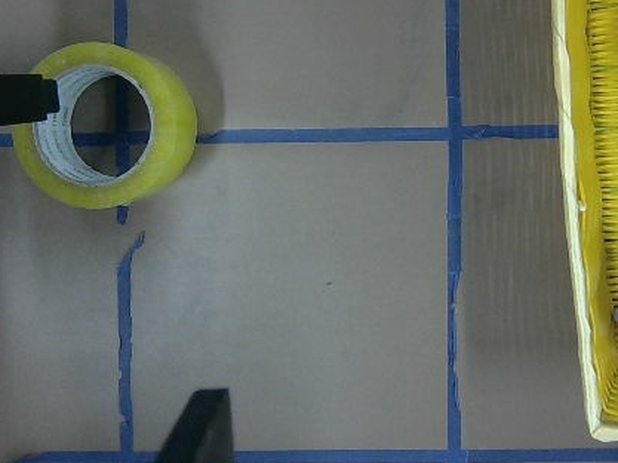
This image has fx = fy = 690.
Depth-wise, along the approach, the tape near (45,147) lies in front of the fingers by 30.2 cm.
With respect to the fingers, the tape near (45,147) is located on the left.
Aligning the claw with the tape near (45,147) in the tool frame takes 24.3 cm to the left and 3.0 cm up.
